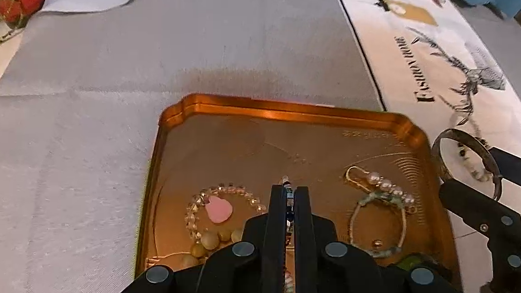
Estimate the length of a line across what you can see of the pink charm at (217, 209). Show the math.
Physical span: about 2.1 cm
Opposite edges: (205, 203), (230, 216)
Apparent span = sqrt((230 - 205)^2 + (216 - 203)^2) = 28 px
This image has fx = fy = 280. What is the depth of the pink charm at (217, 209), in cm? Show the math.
Distance from the camera = focal length * physical span / apparent span = 280 * 2.1 / 28 = 21.0 cm
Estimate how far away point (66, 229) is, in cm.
16.0
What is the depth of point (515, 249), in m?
0.09
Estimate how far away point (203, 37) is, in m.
0.31
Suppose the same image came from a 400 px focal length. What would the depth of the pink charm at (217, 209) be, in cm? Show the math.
Distance from the camera = focal length * physical span / apparent span = 400 * 2.1 / 28 = 30.0 cm
